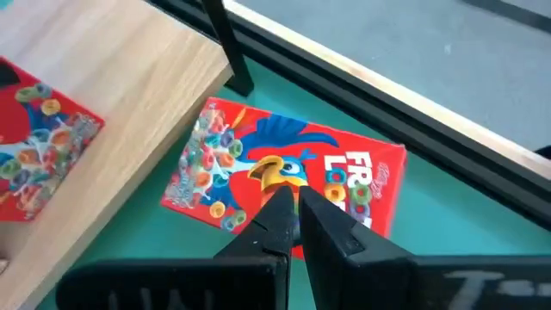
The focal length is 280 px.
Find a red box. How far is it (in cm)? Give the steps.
Location: (255, 151)
Endpoints: (182, 154), (393, 208)
Size in the image = √((393 - 182)² + (208 - 154)²) = 218 px
Actual size ≈ 12.0 cm
Depth = focal length × actual size / size in the image = 280 × 12.0 / 218 = 15.4 cm
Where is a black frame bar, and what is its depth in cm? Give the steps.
Location: (479, 166)
Endpoints: (382, 132), (400, 101)
Size in the image = √((400 - 382)² + (132 - 101)²) = 36 px
Actual size ≈ 2.3 cm
Depth = focal length × actual size / size in the image = 280 × 2.3 / 36 = 17.9 cm
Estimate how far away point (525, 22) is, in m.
1.130
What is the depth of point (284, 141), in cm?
15.8
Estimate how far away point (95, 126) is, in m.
0.173
